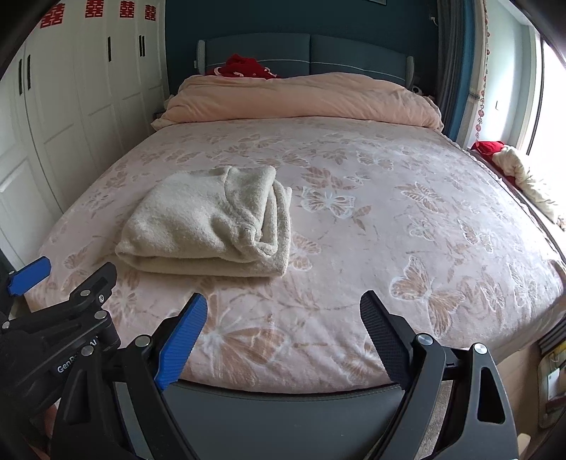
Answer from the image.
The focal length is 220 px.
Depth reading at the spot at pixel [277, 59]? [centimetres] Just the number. 139.2
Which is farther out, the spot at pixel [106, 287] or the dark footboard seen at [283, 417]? dark footboard seen at [283, 417]
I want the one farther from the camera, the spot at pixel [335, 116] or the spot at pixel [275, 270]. spot at pixel [335, 116]
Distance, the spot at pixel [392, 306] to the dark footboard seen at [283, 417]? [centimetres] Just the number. 19.0
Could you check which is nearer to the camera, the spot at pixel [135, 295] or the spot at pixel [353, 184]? spot at pixel [135, 295]
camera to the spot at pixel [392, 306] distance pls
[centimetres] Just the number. 25.3
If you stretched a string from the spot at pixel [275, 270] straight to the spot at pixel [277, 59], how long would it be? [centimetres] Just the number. 190.8
